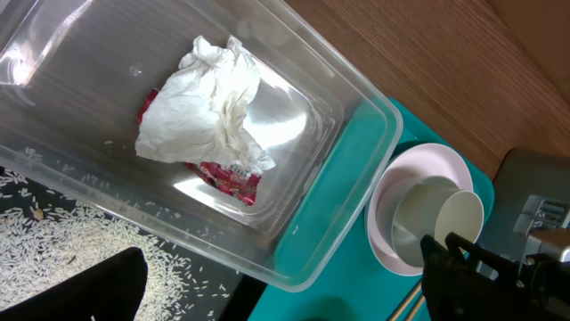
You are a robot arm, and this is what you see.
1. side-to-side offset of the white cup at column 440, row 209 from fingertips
0.164 meters right.
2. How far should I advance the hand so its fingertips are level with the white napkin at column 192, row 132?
0.169 meters.
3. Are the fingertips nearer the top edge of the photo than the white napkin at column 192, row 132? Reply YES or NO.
NO.
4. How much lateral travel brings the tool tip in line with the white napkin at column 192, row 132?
0.082 meters left.
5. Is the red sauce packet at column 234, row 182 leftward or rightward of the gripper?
Left.
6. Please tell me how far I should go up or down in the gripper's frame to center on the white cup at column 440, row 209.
0.108 meters down.
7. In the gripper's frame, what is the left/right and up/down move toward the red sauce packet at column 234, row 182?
0.049 meters left / 0.068 meters down.
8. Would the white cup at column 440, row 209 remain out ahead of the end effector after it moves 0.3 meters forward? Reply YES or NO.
NO.
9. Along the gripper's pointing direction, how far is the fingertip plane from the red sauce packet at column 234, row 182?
0.170 meters.
